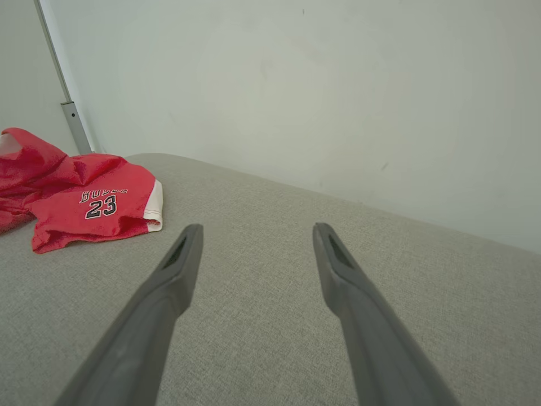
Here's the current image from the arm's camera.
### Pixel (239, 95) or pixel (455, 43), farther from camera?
I think pixel (239, 95).

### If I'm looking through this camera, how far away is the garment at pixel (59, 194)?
34.9 cm.

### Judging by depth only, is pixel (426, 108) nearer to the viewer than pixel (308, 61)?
yes

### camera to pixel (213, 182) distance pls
Depth: 41.0 cm.

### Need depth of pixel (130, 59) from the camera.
Maybe 73.5 cm.

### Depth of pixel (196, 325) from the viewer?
It's 20.3 cm away.

